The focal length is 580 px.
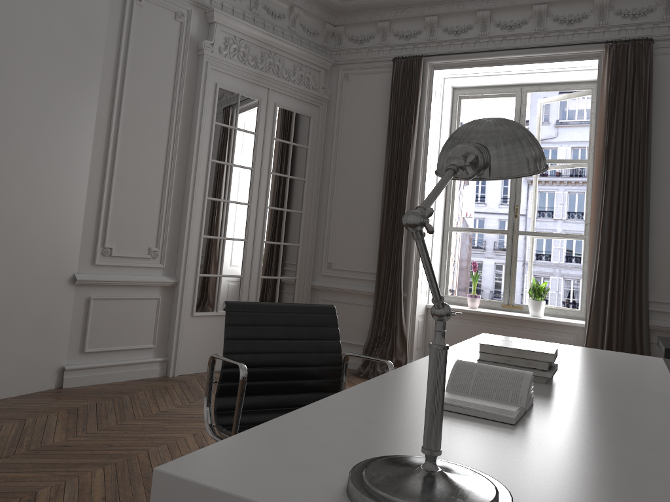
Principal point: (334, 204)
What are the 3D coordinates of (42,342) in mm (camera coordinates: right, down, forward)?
(-2029, 962, 4008)

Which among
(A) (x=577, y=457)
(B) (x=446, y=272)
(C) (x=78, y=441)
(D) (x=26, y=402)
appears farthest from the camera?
(B) (x=446, y=272)

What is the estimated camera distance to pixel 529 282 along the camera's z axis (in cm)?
618

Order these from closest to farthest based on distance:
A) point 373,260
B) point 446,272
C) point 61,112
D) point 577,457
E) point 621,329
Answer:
point 577,457 → point 61,112 → point 621,329 → point 373,260 → point 446,272

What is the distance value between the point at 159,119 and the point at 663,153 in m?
4.14

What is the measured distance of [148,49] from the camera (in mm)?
4647

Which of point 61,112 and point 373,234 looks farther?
point 373,234

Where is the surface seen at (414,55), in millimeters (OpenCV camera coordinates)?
(787, -1468, 5724)

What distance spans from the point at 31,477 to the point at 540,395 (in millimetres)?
2279

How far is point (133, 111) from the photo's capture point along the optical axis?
4.56m

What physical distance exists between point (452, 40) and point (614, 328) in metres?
2.98

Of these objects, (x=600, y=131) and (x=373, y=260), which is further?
(x=373, y=260)

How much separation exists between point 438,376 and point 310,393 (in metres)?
1.39

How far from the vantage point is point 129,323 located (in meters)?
4.54

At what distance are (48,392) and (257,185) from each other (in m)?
2.41

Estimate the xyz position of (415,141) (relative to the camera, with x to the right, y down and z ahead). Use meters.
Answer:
(0.78, -0.61, 5.59)

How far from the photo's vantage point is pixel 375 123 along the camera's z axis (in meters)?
5.93

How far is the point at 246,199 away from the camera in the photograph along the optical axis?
5339 mm

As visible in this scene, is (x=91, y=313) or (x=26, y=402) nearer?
(x=26, y=402)

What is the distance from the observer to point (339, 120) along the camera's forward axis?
240 inches

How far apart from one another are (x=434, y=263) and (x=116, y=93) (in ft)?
11.2

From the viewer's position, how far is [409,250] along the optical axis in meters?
5.60

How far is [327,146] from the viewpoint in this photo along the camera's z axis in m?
6.15
